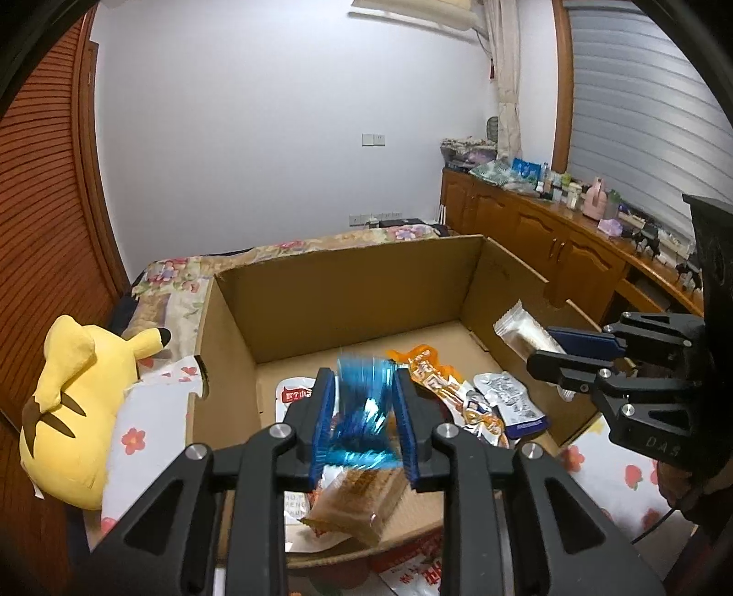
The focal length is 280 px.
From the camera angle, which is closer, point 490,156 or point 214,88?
point 214,88

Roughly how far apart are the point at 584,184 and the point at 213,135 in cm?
229.1

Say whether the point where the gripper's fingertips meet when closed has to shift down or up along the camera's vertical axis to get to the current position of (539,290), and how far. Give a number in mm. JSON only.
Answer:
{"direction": "up", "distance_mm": 48}

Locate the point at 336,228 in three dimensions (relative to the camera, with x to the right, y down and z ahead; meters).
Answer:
(-0.210, -0.556, 2.019)

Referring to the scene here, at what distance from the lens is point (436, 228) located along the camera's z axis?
138.0cm

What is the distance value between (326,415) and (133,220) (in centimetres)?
215.4

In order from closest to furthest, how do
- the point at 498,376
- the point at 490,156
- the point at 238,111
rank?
the point at 498,376
the point at 238,111
the point at 490,156

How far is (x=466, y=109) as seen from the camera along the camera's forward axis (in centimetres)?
171.6

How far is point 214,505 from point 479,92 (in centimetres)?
255.1

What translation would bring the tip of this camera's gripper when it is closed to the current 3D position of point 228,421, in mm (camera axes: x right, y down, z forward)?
(-95, 47, 37)

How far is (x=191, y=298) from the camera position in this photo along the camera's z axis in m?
0.860

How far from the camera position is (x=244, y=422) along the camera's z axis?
0.199 meters

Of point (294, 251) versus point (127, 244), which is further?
point (127, 244)

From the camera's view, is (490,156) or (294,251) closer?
(294,251)

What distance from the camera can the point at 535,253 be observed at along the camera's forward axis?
1.332m

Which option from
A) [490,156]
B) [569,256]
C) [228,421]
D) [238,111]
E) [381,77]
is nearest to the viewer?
[228,421]

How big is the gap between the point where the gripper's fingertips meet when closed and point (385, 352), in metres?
0.198

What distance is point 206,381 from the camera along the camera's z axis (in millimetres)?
156

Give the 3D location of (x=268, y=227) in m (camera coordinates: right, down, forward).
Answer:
(-0.671, -0.532, 1.836)

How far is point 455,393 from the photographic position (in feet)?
0.828

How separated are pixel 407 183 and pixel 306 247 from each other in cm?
119.4

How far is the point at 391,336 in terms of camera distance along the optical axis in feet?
1.138

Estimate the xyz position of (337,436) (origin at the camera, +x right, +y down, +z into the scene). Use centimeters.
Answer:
(-1.1, 5.3, 10.4)

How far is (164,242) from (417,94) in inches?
81.73

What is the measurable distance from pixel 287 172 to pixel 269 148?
20.8 cm

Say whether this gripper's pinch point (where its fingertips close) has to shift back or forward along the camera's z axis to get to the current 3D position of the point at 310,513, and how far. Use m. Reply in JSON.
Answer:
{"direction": "forward", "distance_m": 0.021}

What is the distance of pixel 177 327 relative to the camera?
71.8 centimetres
